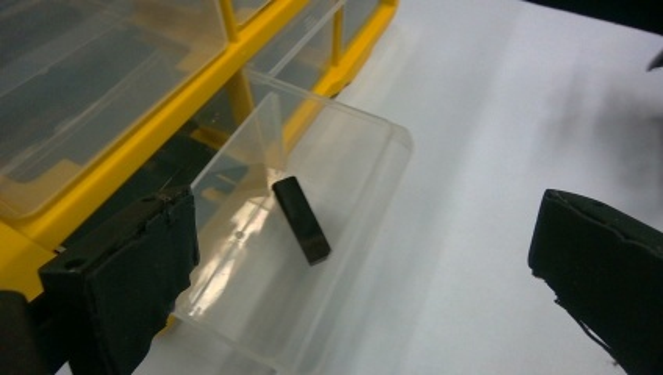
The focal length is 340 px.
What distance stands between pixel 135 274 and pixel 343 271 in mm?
174

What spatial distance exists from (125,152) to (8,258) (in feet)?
0.161

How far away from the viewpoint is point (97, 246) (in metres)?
0.061

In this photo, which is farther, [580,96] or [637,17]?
[637,17]

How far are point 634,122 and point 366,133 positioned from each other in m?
0.302

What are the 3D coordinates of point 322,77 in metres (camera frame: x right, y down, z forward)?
(-0.008, -0.096, 0.294)

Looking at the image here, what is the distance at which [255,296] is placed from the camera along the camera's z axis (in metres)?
0.217

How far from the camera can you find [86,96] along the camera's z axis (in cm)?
11.4

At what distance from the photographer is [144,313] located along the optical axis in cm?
6.8

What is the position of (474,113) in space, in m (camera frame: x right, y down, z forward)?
(0.132, -0.069, 0.314)

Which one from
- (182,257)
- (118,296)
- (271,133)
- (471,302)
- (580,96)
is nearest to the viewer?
(118,296)

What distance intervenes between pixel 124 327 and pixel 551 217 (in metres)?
0.094

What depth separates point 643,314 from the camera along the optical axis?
0.062 meters

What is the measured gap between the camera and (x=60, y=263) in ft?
0.184

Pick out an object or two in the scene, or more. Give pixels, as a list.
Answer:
- clear drawer (297,235)

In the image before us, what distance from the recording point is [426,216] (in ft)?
0.832

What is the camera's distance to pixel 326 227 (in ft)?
0.806

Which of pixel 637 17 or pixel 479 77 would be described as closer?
pixel 479 77
